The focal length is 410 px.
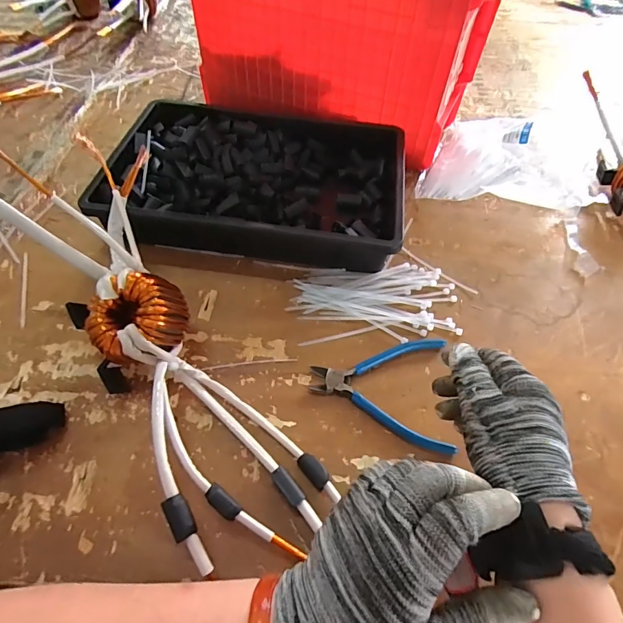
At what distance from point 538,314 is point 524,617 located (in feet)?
1.14

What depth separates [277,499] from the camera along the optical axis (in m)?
0.34

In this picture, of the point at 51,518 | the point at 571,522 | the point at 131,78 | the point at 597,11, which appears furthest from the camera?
the point at 597,11

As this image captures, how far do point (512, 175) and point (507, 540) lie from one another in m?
0.55

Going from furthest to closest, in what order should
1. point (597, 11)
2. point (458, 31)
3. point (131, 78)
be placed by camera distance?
point (597, 11), point (131, 78), point (458, 31)

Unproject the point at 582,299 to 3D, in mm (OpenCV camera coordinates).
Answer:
(325, -14, 491)

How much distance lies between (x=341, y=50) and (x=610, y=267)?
17.62 inches

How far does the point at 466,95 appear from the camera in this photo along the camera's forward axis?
764 mm

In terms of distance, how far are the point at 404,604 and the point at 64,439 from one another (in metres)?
0.32

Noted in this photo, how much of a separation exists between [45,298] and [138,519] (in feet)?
0.90

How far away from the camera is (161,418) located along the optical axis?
338mm

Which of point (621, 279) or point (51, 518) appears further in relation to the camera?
point (621, 279)

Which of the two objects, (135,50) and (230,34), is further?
(135,50)

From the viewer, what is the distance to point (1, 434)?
344 millimetres

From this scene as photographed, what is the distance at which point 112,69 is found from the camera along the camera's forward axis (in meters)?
0.77

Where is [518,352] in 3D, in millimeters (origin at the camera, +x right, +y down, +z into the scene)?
(225, 44, 443)

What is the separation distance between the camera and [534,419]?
24.4cm

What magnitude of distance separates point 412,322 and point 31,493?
0.39 metres

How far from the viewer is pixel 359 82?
561 millimetres

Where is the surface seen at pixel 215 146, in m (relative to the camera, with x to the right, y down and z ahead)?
(-0.132, -0.227, 0.560)

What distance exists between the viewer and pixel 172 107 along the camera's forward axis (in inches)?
23.20

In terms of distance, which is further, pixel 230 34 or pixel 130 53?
pixel 130 53

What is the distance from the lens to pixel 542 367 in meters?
0.43
